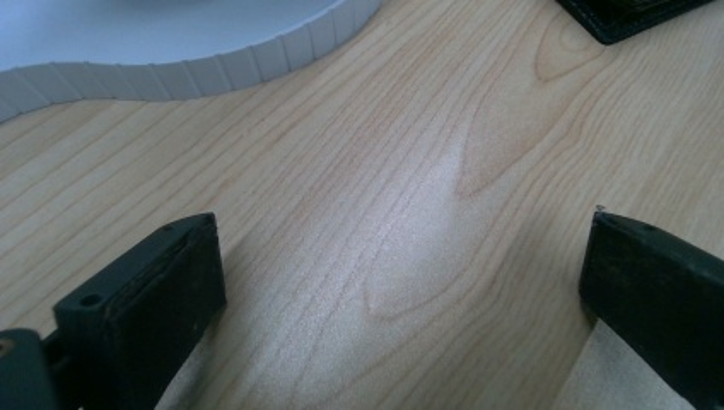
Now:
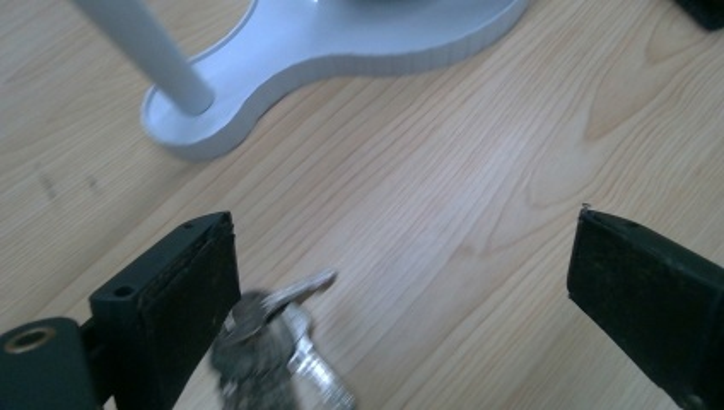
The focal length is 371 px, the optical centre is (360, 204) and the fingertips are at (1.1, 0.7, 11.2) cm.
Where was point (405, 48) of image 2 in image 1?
[178, 56]
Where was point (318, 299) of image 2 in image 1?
out of view
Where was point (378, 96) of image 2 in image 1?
[151, 126]
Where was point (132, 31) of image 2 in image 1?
out of view
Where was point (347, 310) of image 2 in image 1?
out of view
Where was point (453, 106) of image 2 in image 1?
[263, 144]
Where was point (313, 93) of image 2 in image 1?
[48, 119]
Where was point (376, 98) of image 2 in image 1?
[149, 128]
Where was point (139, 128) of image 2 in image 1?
out of view
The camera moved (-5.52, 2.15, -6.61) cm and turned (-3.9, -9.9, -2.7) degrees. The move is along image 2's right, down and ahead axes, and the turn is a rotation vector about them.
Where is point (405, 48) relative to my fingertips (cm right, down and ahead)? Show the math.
Same point in image 1: (178, 56)
Lens distortion: small
Without the rotation = (178, 56) rotated by (3.9, 9.9, 2.7) degrees = (255, 30)
Shift in x = 255 − 405 = -150 px
Pixels from centre = 255 − 360 = -105 px
Depth = (focal length × move right − pixels from centre × move ahead) / shift = (371 × (-5.52) − (-105) × (-6.61)) / (-150) = (-2047.92 − 694.05) / (-150) = -2741.97 / (-150) = 18.3 cm
Right of the camera = (x − centre x) × depth / focal length = (405 − 360) × 18.3 / 371 = 2.2 cm
Down from the camera = (y − centre y) × depth / focal length = (48 − 204) × 18.3 / 371 = -7.7 cm
Offset = (right, down, depth) − fingertips = (2.2, -7.7, 18.3) − (1.1, 0.7, 11.2) = (1.1, -8.4, 7.1) cm
Between the fingers? no
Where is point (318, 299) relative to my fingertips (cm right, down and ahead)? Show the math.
Same point in image 1: out of view, so can't triangulate
Depth by eye ≈ 15.4 cm
Right of the camera = (x − centre x) × depth / focal length = (318 − 360) × 15.4 / 371 = -1.7 cm
Down from the camera = (y − centre y) × depth / focal length = (299 − 204) × 15.4 / 371 = 3.9 cm
Offset = (right, down, depth) − fingertips = (-1.7, 3.9, 15.4) − (1.1, 0.7, 11.2) = (-2.8, 3.2, 4.2) cm
Between the fingers? no
